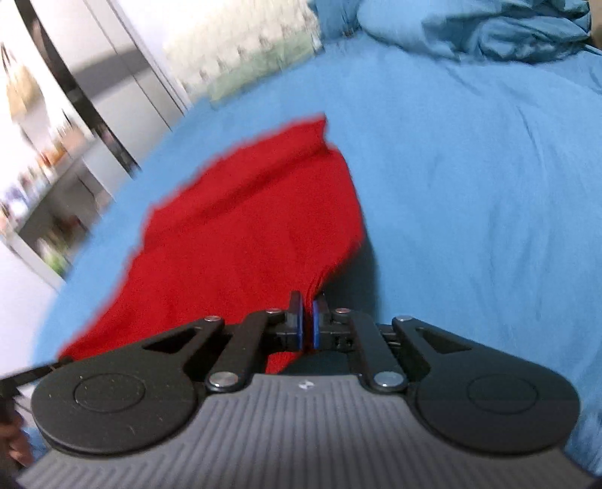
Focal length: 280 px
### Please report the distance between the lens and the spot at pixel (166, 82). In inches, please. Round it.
62 inches

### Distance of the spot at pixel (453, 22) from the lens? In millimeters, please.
381 millimeters

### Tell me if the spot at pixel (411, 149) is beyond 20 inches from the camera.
no

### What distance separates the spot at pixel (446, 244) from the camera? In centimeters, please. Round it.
22 centimeters

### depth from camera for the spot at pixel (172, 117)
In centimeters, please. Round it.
178 centimeters

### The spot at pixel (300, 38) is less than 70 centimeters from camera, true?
no

